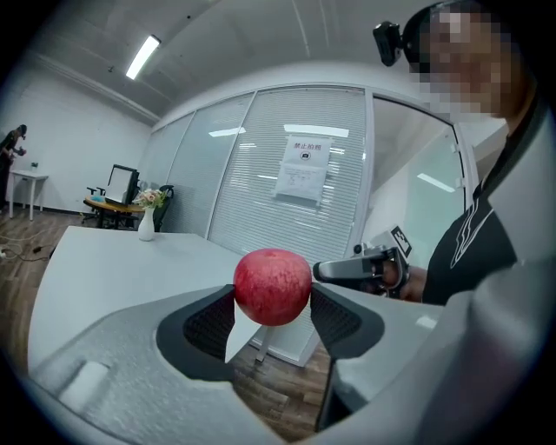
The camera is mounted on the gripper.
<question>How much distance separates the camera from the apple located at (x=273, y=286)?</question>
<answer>Roughly 94 mm from the viewpoint.</answer>
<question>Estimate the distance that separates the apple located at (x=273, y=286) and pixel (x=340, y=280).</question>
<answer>About 105 mm apart.</answer>
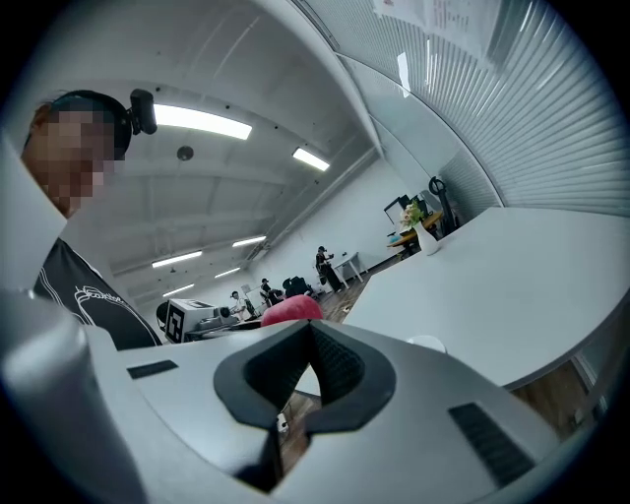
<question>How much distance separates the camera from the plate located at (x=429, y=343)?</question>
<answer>Roughly 265 mm from the viewpoint.</answer>
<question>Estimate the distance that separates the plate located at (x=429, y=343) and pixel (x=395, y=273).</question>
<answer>About 718 mm apart.</answer>
